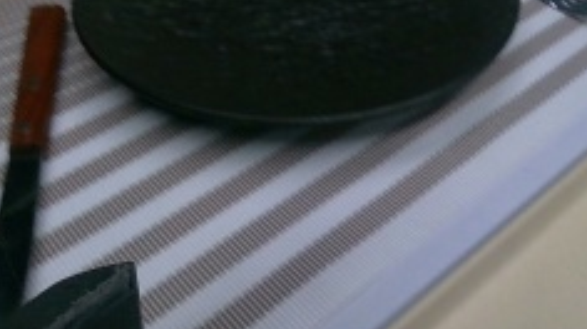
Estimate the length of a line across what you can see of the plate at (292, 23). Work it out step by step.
True size ≈ 18.2 cm
Opposite edges: (80, 37), (508, 37)
Size in the image = 508 - 80 = 428 px
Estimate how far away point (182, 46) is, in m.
0.24
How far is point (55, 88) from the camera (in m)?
0.24
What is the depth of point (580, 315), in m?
0.18
